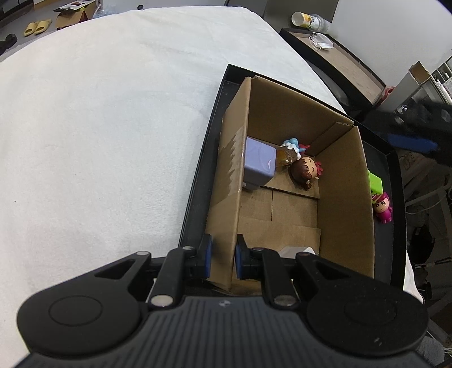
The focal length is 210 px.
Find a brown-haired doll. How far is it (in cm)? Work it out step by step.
Location: (305, 169)
Endpoints: (294, 161), (315, 179)
Apparent size = sqrt((315 - 294)**2 + (179 - 161)**2) = 28 px
Physical size ~ 3.4 cm
Depth = focal length * physical size / apparent size = 210 * 3.4 / 28 = 25.5 cm
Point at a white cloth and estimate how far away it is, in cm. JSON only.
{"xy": [106, 104], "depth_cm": 23.8}
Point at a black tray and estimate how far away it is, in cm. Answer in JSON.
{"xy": [382, 158], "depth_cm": 36.2}
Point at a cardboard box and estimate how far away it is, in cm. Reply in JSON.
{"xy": [330, 219], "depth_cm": 23.3}
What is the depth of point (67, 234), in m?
0.174
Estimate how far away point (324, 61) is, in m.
0.438
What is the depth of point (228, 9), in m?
0.431
